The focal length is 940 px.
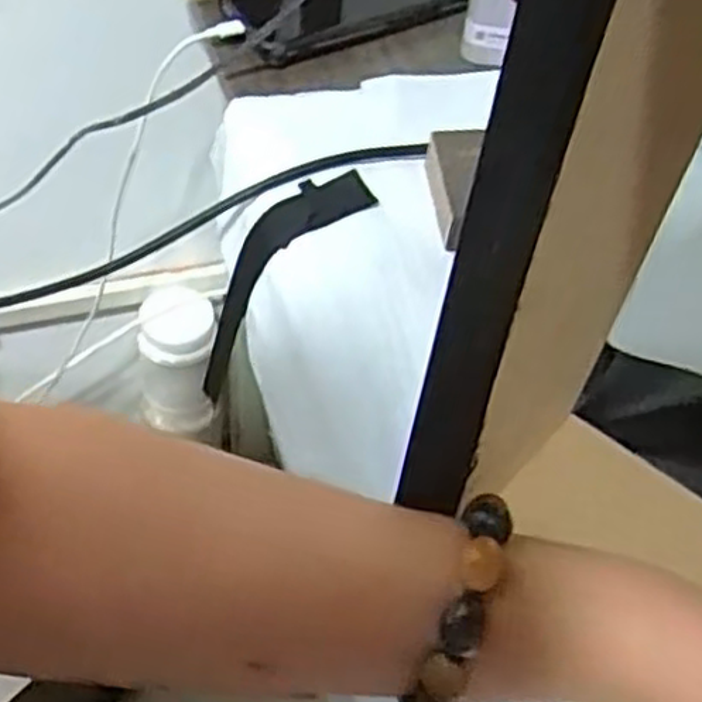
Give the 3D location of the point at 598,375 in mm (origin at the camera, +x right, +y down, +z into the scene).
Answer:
(116, 11, 471)

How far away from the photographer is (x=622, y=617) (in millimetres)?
285

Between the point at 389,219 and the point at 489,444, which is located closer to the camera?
the point at 489,444

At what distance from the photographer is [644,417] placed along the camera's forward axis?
0.457 m

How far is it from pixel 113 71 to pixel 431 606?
490mm

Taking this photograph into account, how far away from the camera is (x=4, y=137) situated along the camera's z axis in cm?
69.4

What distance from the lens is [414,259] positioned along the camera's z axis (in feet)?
1.645

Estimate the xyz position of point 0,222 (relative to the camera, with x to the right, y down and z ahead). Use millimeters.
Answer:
(-310, -114, 797)

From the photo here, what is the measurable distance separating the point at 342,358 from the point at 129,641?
0.727 feet

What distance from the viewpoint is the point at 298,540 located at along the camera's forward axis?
0.290m

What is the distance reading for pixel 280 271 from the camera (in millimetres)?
506

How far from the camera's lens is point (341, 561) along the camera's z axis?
28.7cm

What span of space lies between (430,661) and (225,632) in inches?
2.40

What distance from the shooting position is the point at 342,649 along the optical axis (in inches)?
11.26

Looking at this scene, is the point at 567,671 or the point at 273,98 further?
the point at 273,98

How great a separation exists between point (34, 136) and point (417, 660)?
0.547 meters

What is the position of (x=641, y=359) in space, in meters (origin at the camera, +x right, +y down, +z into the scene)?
(0.135, 0.004, 0.471)

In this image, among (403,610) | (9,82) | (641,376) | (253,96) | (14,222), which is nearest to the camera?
(403,610)

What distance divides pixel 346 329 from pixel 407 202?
0.290 ft

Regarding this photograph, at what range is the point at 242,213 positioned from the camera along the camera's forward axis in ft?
1.752

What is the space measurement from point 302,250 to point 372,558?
0.822 ft

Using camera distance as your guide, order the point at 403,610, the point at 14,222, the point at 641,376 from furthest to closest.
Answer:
1. the point at 14,222
2. the point at 641,376
3. the point at 403,610
